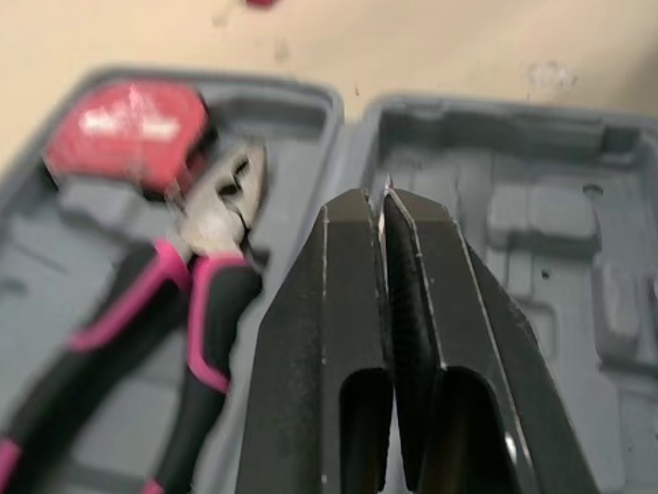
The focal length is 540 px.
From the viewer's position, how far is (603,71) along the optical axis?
24.6 cm

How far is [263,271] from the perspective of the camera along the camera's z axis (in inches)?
7.16

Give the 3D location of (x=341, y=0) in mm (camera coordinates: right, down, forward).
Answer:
(7, -144, 311)

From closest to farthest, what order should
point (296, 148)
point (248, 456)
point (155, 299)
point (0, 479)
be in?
point (248, 456)
point (0, 479)
point (155, 299)
point (296, 148)

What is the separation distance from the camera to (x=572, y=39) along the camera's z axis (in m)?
0.266

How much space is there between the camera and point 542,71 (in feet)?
0.819

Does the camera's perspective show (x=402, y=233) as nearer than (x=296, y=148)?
Yes

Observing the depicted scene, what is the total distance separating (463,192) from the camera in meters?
0.193

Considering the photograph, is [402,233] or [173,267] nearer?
[402,233]

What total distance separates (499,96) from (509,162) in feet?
0.159

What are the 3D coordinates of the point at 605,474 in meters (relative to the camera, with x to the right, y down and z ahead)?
(0.066, 0.054, 0.125)

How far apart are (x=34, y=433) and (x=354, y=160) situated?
13.0 cm

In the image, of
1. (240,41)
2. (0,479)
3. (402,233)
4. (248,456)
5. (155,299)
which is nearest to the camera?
(248,456)

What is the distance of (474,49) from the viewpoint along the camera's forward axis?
0.267 meters

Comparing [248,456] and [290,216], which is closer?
[248,456]

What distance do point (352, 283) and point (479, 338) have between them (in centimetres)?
1.6

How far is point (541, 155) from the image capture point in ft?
0.676

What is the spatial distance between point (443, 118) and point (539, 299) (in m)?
0.084

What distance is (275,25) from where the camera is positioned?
302 mm

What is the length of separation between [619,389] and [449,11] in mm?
224

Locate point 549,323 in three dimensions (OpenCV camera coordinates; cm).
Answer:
(6.8, 2.4, 16.3)

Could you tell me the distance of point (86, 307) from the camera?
185 millimetres

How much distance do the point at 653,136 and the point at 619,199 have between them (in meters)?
0.031
